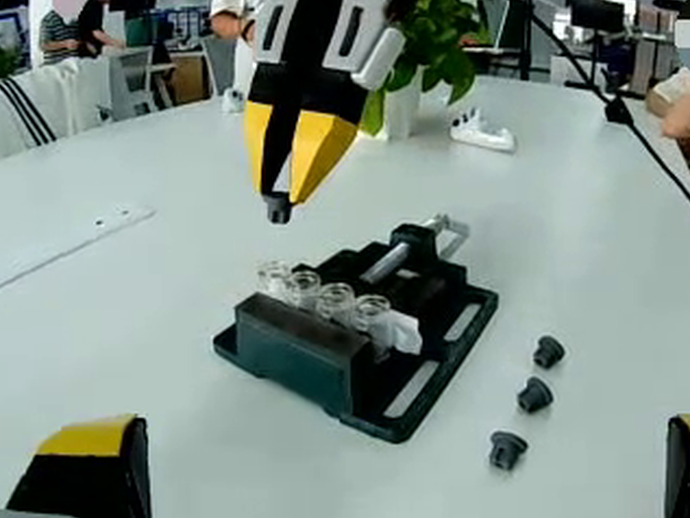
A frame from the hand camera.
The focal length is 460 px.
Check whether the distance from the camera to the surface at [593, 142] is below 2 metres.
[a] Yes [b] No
a
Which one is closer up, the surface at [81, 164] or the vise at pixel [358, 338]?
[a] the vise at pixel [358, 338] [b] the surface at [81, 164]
a
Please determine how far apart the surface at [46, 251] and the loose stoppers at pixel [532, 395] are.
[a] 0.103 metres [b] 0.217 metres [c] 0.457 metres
c
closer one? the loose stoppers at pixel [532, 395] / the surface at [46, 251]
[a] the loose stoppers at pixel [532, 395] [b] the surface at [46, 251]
a
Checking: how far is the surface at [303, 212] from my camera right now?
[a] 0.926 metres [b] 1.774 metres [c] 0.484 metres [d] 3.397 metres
c
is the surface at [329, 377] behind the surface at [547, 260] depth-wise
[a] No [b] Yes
a
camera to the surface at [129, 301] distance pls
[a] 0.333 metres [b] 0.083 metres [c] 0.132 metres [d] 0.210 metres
a
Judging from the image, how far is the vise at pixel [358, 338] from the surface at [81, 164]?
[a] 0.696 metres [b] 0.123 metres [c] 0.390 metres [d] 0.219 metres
a
